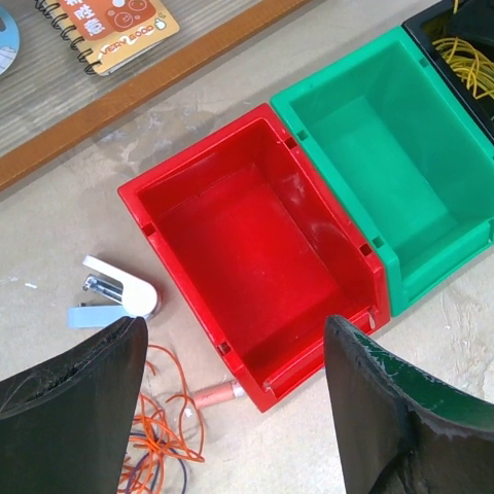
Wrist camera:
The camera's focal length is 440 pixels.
1. How much does the wrist need to advance for the fingertips to be even with the red bin at pixel [246, 248] in millimeters?
roughly 167 millimetres
